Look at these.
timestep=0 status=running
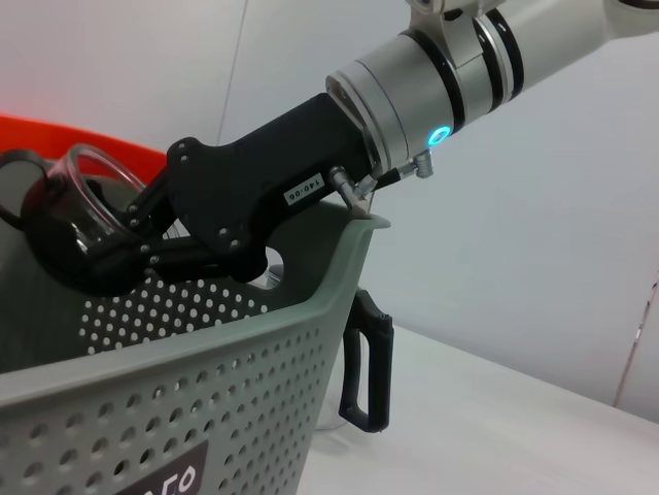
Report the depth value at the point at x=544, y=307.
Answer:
0.854 metres
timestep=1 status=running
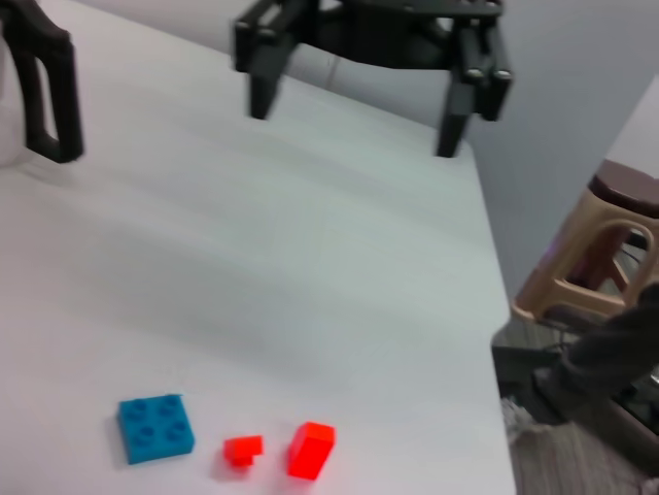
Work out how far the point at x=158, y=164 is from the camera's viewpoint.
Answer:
0.542 metres
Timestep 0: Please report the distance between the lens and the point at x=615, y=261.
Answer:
0.811 metres
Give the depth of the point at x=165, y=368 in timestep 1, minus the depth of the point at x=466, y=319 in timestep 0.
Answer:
-0.549 metres
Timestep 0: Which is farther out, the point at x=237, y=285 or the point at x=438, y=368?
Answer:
the point at x=438, y=368
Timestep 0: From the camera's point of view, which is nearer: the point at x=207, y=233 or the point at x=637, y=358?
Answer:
the point at x=207, y=233
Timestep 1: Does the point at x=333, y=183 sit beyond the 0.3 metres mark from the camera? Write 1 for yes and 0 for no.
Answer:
1
